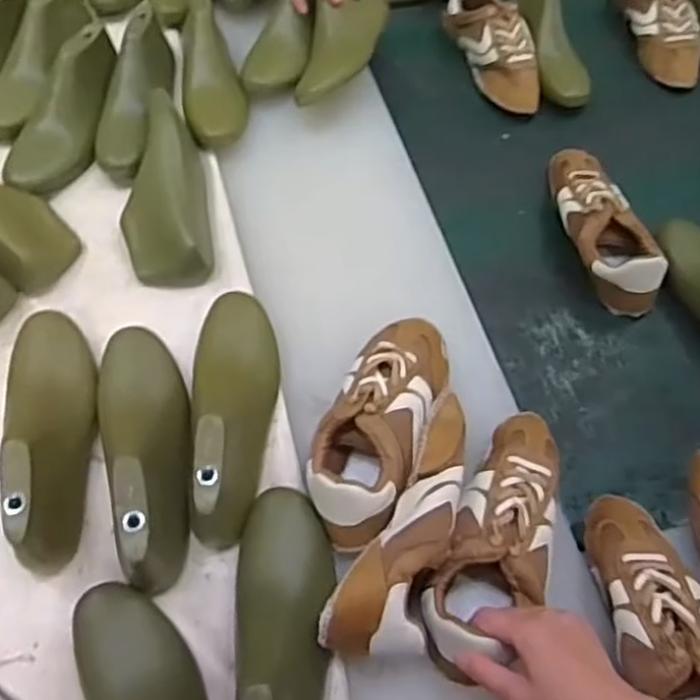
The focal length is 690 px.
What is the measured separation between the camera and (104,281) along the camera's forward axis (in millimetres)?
737

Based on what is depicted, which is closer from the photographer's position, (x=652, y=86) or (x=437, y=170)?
(x=437, y=170)

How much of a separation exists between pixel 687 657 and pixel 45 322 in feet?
2.000

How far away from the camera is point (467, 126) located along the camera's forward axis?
0.939m

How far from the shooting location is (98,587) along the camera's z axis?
0.554 meters

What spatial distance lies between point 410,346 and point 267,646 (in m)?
0.296

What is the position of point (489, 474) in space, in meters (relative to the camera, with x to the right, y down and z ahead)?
(0.119, 0.107, 0.603)

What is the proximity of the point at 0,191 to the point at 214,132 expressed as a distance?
0.248 meters

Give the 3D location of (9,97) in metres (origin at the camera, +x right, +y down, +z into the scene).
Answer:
(-0.413, -0.306, 0.825)

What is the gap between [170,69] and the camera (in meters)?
0.898

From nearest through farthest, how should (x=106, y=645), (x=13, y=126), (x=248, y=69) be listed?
(x=106, y=645)
(x=13, y=126)
(x=248, y=69)

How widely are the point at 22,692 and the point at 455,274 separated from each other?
1.857 feet

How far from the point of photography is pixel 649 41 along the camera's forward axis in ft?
3.415

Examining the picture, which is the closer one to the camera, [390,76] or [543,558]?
[543,558]

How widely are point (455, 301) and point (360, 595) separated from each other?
365mm

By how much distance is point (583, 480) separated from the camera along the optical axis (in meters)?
0.703

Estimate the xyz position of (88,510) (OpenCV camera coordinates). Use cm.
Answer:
(-23.4, 14.4, 61.5)

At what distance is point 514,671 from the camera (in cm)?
50.1

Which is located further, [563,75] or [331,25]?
[563,75]

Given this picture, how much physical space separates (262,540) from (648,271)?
50.5 cm

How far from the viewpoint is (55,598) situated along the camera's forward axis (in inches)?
22.69

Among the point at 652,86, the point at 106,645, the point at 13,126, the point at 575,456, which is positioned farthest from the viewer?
the point at 652,86

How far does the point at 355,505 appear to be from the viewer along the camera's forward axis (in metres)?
0.563
